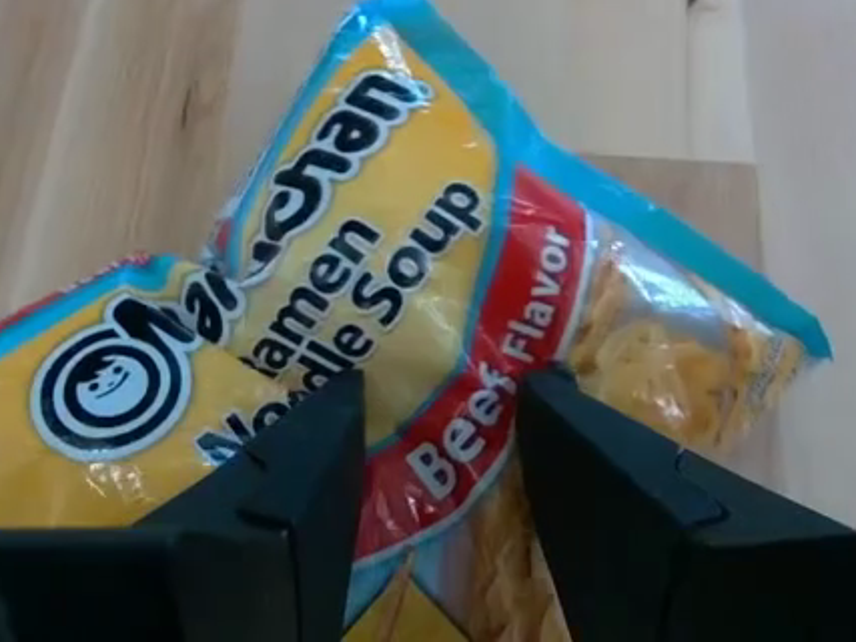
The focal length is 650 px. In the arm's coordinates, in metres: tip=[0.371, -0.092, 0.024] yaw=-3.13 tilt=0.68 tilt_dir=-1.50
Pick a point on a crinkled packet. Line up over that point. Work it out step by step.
Crinkled packet: pixel (440, 259)
Going straight down, the gripper lands at: (436, 401)
Gap right in the picture ≈ 0.000 m
Gap up in the picture ≈ 0.020 m
Picture right, in the arm's axes = (cos(yaw), sin(yaw)) = (cos(-3.13), sin(-3.13)) = (-1.000, -0.012)
Picture up, in the arm's axes = (-sin(yaw), cos(yaw)) = (0.012, -1.000)
Move = gap right × picture right + gap up × picture up = 0.000 × (-1.000, -0.012) + 0.020 × (0.012, -1.000) = (0.000, -0.020) m
Goal = tip + move = (0.371, -0.092) + (0.000, -0.020) = (0.371, -0.112) m
Distance to move = √(0.000² + (-0.020)²) = 0.02000 m
Already lined up (within 0.02 m)? 0.02000 ≥ 0.02, so no
